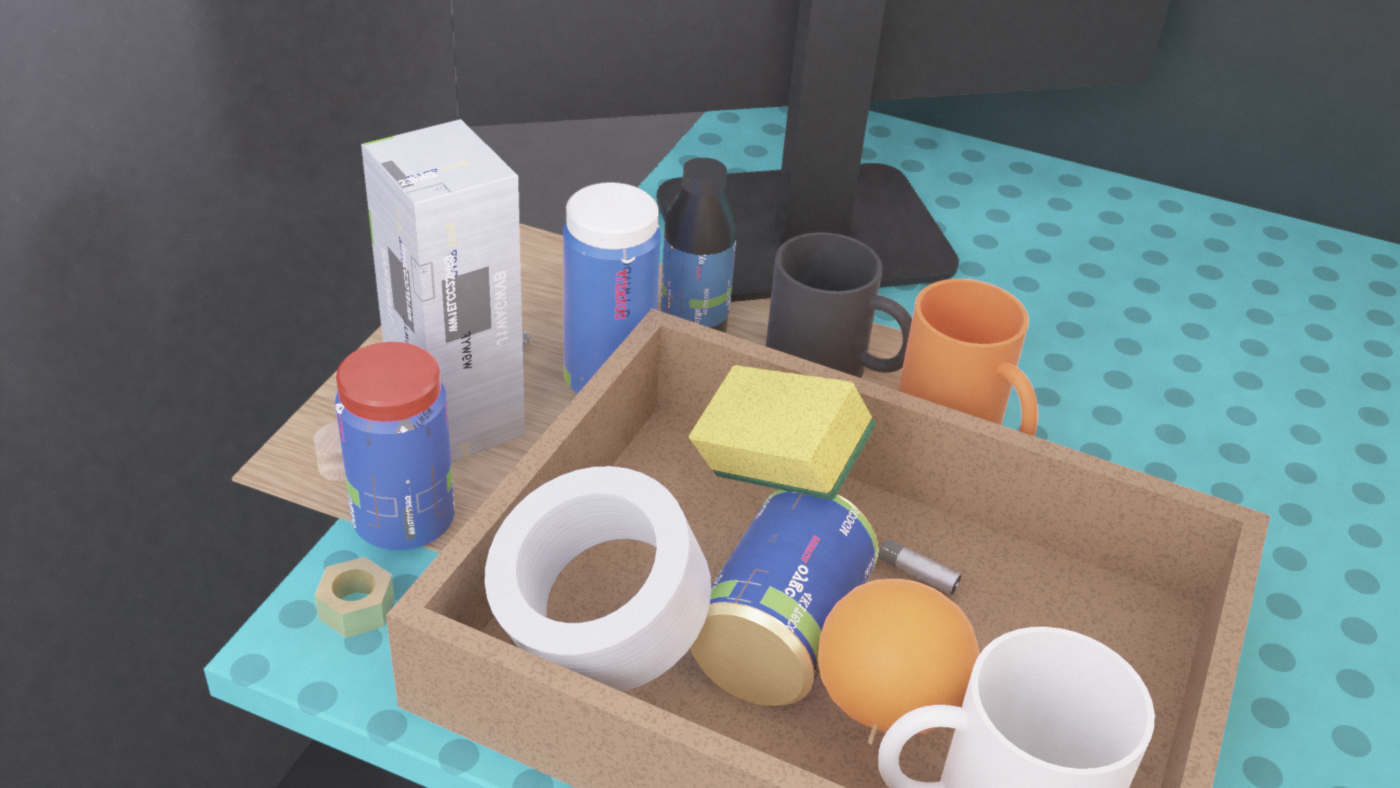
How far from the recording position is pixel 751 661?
738mm

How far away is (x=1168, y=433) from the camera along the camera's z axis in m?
0.971

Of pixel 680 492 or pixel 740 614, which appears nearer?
pixel 740 614

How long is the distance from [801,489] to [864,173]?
480 millimetres

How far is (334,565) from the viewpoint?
803mm

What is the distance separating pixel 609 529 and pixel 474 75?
1.240 ft

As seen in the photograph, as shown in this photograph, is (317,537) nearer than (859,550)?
No

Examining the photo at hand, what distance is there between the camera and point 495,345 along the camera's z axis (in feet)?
2.826

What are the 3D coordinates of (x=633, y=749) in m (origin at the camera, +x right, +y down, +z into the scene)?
(-0.032, 0.173, 0.676)

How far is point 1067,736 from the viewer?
2.356ft

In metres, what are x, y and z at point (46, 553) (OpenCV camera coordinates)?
(-0.522, 0.127, 1.108)

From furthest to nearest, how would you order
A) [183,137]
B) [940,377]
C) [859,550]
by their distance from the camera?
1. [183,137]
2. [940,377]
3. [859,550]

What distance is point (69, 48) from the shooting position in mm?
973

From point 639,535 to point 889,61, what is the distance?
466 millimetres

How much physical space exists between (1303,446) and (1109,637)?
259mm

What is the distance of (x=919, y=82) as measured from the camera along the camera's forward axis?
1061 mm

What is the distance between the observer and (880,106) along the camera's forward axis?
1.297 metres
